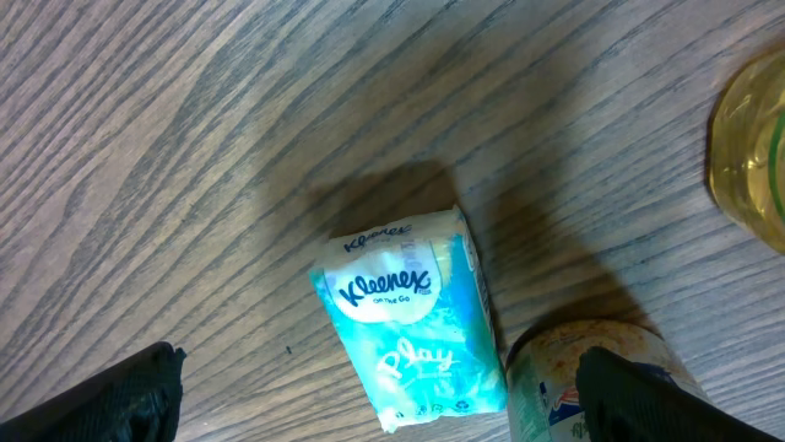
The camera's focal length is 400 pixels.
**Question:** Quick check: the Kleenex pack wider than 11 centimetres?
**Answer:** No

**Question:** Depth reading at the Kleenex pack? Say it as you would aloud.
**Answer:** Twelve centimetres

